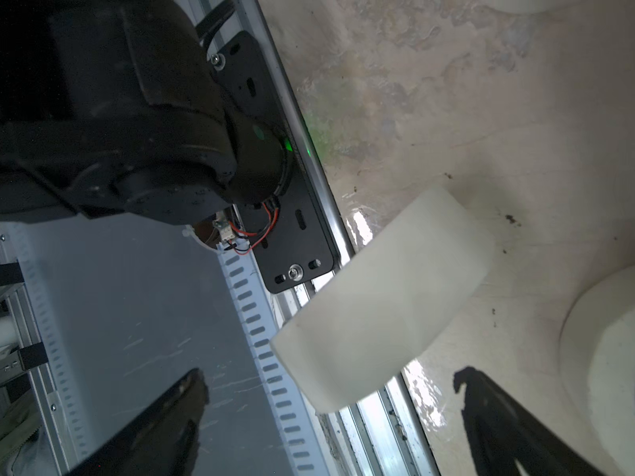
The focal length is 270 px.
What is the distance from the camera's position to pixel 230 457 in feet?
0.935

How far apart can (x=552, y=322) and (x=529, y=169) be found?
0.089 m

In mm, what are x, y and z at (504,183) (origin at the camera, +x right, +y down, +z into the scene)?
(118, -32, 161)

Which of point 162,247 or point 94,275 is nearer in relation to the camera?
point 162,247

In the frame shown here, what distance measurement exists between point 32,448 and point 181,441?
0.837 metres

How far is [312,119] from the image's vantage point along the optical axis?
0.215 m

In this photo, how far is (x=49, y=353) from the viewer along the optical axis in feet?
1.407

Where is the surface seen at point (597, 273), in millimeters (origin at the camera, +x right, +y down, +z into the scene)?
(163, 19, 145)

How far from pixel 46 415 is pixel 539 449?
0.650 meters

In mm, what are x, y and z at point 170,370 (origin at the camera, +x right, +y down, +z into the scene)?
(-164, 138, 313)

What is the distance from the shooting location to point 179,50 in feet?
0.361

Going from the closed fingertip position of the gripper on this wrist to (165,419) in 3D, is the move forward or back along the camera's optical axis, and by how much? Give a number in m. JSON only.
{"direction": "back", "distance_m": 0.019}

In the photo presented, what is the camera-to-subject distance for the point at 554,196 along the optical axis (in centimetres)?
15.0

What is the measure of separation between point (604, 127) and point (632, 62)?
32 mm

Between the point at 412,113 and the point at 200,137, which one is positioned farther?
the point at 412,113

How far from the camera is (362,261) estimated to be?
89 millimetres

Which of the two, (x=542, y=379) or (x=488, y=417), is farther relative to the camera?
(x=542, y=379)

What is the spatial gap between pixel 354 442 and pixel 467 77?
26.9 cm

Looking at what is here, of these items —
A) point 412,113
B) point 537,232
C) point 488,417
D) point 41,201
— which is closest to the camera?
point 488,417

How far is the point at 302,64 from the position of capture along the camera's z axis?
214 mm

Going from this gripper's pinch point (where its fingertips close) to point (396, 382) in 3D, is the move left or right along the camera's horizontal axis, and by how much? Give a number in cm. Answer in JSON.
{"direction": "right", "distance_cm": 5.4}

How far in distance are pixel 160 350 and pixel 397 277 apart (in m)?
0.325

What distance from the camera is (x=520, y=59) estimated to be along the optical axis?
15.2 centimetres

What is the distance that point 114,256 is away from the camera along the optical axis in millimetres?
339

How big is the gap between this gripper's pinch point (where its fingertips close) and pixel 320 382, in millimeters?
7

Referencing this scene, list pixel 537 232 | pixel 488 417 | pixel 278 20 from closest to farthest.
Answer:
pixel 488 417, pixel 537 232, pixel 278 20

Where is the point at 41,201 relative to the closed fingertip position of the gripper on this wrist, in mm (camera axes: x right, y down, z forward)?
(-103, -62, 4)
